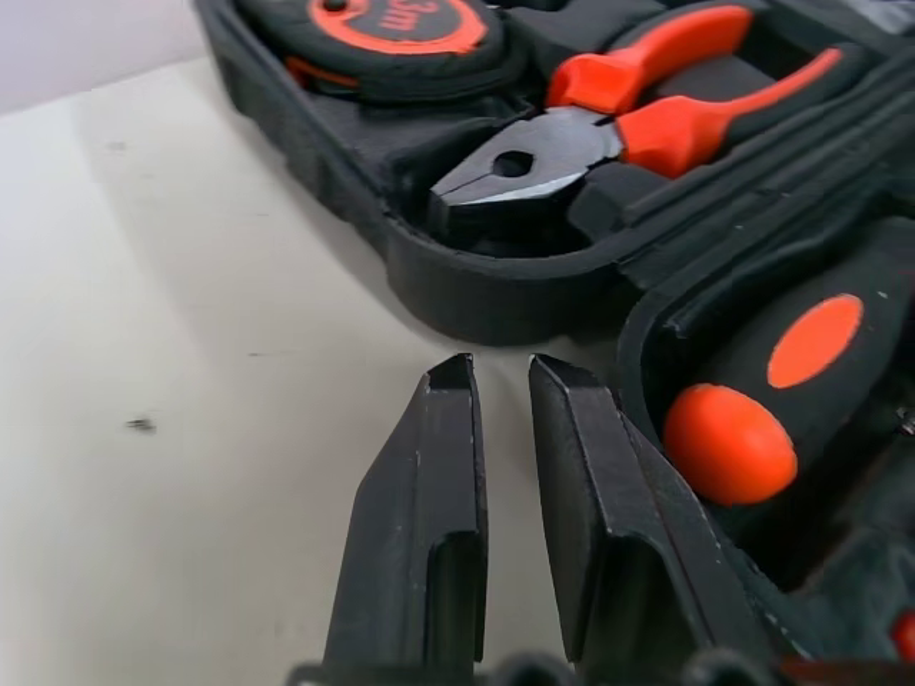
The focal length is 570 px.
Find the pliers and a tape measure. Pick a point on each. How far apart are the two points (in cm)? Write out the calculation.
Pliers: at (592, 122), depth ~ 12.8 cm
Tape measure: at (376, 50), depth ~ 12.8 cm
Gap in the image plane ~ 5.2 cm
Depth gap = 12.8 - 12.8 = 0.0 cm
Distance = sqrt(gap in the image plane**2 + depth gap**2) = sqrt(5.2**2 + 0.0**2) = 5.2 cm
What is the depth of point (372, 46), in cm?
12.9
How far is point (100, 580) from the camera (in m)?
0.089
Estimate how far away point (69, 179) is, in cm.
14.0
